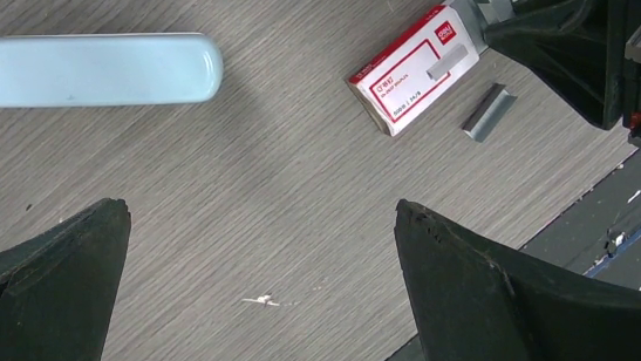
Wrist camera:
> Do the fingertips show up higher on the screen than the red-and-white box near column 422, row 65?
no
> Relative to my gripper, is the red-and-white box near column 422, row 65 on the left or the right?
right
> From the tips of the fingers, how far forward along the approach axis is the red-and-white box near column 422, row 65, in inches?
4.6 inches
